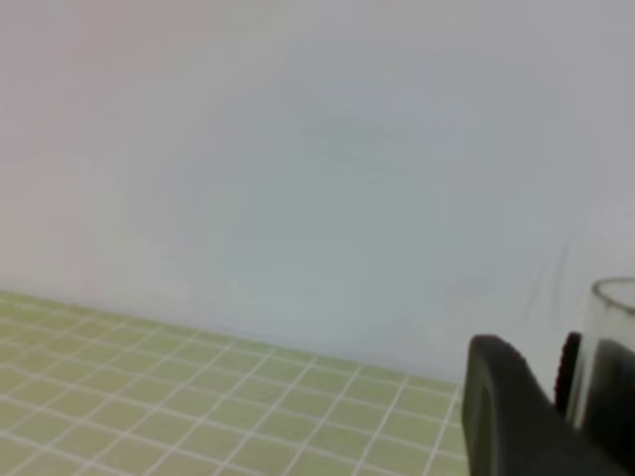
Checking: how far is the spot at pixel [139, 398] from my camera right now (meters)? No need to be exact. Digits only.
0.54
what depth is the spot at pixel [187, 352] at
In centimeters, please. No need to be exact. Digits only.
62
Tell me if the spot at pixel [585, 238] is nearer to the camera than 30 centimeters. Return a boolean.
False
